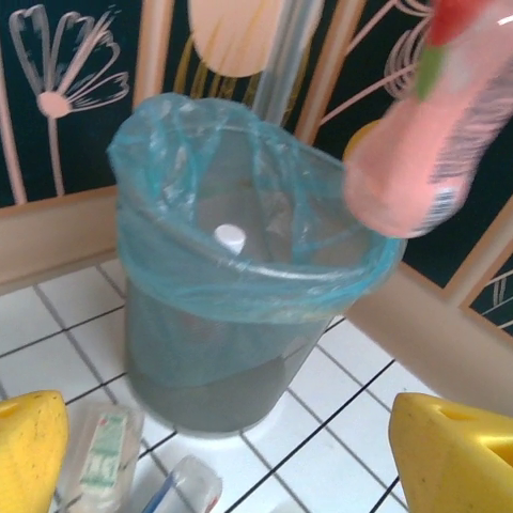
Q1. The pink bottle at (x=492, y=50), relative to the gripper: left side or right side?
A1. Right

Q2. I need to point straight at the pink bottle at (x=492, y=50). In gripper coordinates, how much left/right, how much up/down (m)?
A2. Right: 0.112 m / up: 0.072 m

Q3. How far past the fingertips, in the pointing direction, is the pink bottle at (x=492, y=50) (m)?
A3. Around 0.129 m

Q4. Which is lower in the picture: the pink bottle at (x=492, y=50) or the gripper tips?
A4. The gripper tips

